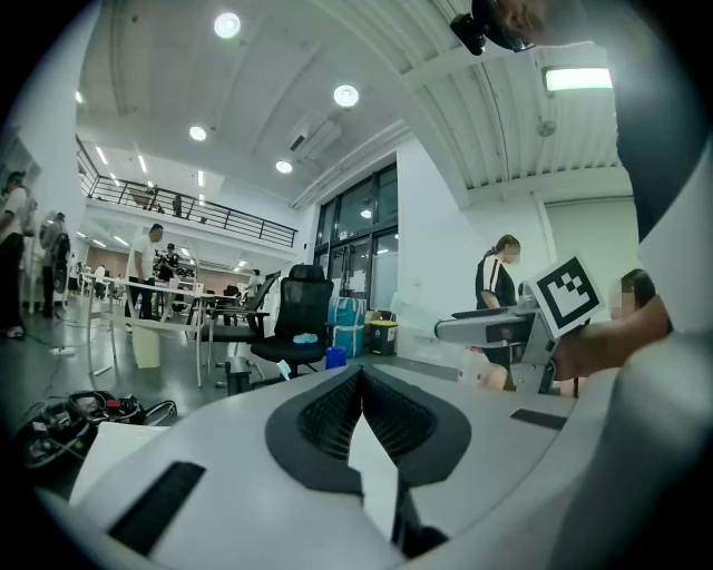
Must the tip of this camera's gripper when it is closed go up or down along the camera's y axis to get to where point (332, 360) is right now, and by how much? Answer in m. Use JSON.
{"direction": "down", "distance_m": 0.131}

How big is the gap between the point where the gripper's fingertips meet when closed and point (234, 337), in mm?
1477

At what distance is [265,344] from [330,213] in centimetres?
514.2

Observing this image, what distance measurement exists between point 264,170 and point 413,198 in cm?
508.8

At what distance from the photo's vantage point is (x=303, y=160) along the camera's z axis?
4561 millimetres

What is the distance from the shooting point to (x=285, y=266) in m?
5.916

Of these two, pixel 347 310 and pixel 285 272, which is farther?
pixel 285 272

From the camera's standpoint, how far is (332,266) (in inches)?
189.26

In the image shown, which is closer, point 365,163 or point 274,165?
point 365,163

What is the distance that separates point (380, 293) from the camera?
3538 mm

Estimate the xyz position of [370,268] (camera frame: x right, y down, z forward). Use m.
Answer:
(0.289, -0.334, 3.786)

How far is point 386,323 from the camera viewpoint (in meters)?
2.607

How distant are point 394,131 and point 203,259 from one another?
668.1 centimetres

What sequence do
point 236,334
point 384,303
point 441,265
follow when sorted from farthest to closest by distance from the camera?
point 384,303 > point 441,265 > point 236,334

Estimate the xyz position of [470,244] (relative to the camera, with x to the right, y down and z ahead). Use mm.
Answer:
(1641, -570, 2145)

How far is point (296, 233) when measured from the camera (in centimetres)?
603.3

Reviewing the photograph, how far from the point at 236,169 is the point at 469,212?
6.400 metres

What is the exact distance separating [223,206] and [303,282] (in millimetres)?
5094

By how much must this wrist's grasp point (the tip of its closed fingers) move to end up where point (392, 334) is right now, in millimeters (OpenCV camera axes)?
(547, 759, 2465)

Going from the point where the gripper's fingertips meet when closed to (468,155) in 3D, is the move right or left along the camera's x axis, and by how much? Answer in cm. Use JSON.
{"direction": "right", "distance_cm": 133.9}

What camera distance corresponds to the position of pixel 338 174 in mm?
4493

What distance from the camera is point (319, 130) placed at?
10.896 feet

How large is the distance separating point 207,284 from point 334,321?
506.2 centimetres

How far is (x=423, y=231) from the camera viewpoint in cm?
269.6

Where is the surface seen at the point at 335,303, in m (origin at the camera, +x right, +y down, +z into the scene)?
(-0.327, 0.299, 2.495)

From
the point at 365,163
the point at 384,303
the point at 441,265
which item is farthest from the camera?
the point at 365,163

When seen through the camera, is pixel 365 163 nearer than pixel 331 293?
No
